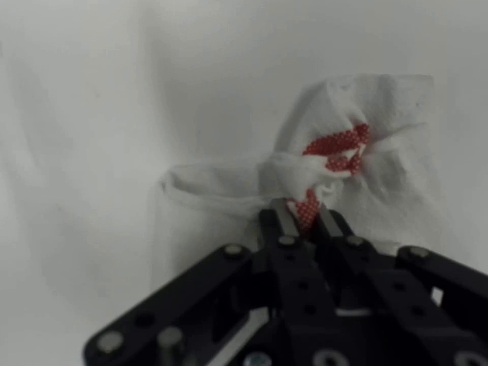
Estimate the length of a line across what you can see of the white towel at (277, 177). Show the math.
Real size ≈ 13.1 cm
Endpoints: (156, 195), (430, 156)
Size in pixels = √((430 − 156)² + (195 − 156)²) = 277 px
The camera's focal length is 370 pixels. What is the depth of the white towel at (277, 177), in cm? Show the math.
Depth = focal length × real size / size in pixels = 370 × 13.1 / 277 = 17.5 cm
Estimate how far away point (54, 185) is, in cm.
19.2
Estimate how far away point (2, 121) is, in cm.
18.4
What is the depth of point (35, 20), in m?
0.169
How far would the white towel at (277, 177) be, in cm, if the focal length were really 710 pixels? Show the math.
Depth = focal length × real size / size in pixels = 710 × 13.1 / 277 = 33.6 cm
